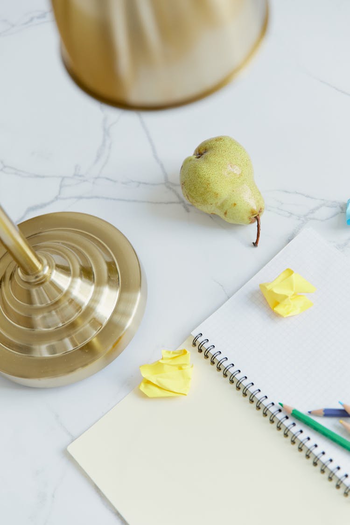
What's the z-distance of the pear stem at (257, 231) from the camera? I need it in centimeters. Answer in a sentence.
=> I'd estimate 75.2 cm.
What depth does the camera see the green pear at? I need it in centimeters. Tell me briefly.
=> 73.1 cm or so.
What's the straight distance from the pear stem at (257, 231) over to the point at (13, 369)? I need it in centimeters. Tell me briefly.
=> 24.7 cm or so.
